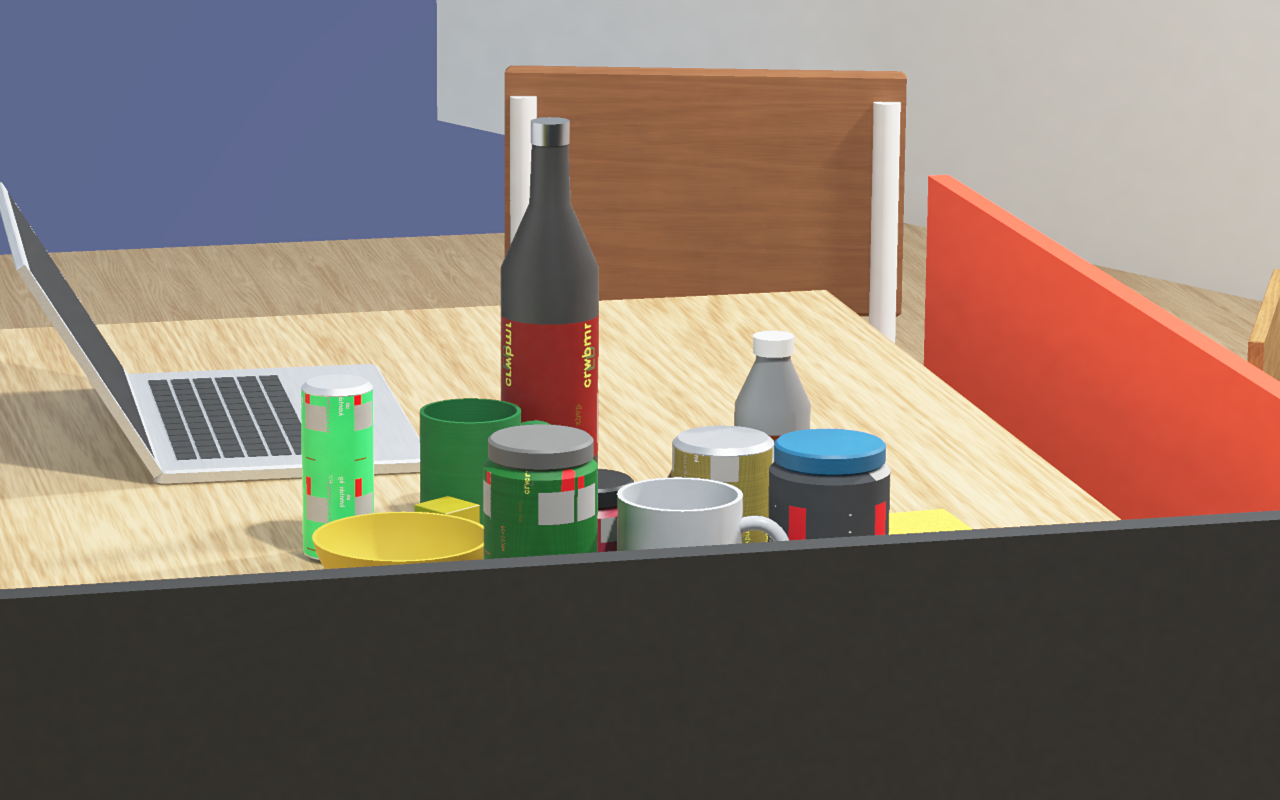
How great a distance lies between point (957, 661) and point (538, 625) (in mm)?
265

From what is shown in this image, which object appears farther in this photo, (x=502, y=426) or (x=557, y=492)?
(x=502, y=426)

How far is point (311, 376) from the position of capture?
3.635 m

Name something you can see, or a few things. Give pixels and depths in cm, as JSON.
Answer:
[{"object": "can", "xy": [335, 452], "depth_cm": 310.1}]

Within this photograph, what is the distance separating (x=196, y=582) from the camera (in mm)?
2459

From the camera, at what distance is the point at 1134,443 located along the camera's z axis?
3.521 metres

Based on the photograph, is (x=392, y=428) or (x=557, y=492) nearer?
(x=557, y=492)

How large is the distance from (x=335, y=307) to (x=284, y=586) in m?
4.655

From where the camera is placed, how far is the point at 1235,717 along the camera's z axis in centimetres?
263.1

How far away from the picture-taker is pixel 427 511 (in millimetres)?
3151

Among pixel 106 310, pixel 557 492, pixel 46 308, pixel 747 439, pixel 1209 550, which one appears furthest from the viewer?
pixel 106 310

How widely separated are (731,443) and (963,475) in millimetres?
390

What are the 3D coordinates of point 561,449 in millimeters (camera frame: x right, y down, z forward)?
(-53, 33, 2857)

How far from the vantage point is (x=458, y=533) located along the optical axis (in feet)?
10.133

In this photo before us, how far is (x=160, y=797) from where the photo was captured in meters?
2.476

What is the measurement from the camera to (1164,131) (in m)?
7.295

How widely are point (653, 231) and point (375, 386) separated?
89.7 cm

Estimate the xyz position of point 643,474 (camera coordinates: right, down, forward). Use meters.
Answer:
(0.003, 0.060, 3.378)
